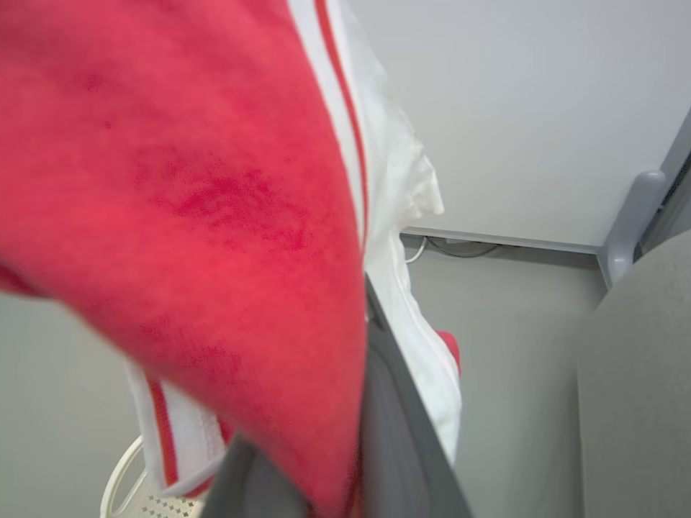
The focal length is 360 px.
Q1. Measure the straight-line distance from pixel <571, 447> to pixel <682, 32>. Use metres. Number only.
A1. 0.55

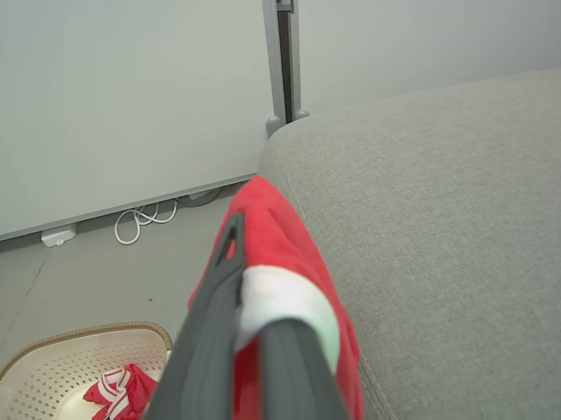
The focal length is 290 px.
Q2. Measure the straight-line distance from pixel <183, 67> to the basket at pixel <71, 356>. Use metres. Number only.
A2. 0.61

